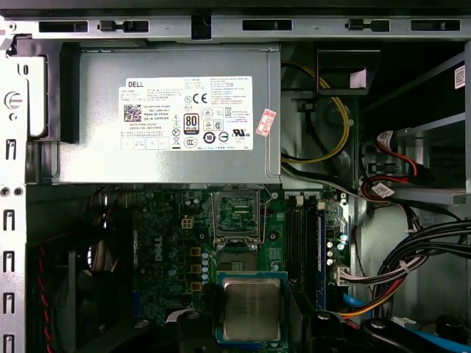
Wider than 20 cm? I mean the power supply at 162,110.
No.

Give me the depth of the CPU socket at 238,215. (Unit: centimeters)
30.9 cm.

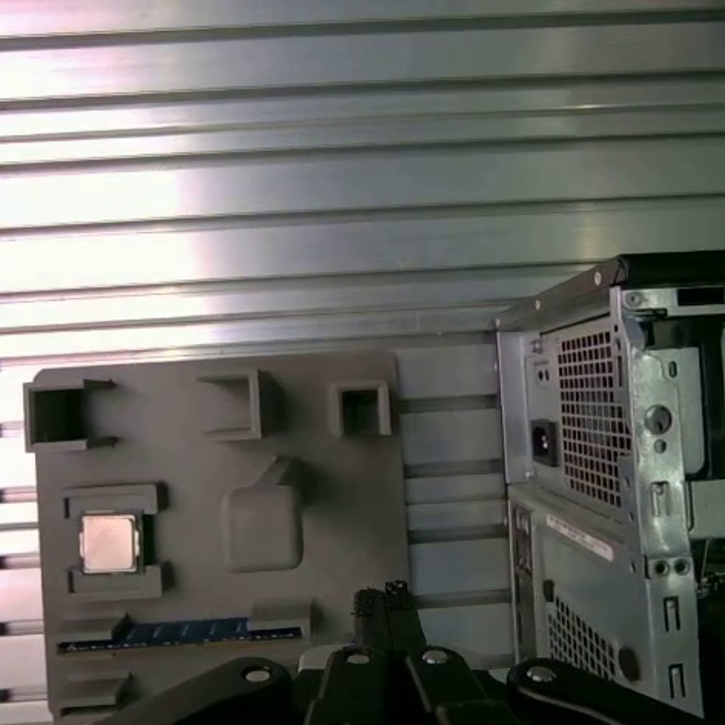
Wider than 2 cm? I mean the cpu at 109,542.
Yes.

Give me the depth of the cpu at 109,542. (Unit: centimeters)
34.7 cm.

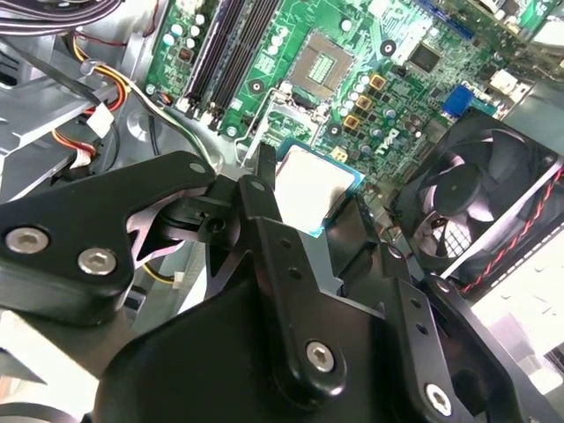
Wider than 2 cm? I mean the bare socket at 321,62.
Yes.

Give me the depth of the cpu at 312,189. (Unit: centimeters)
14.8 cm.

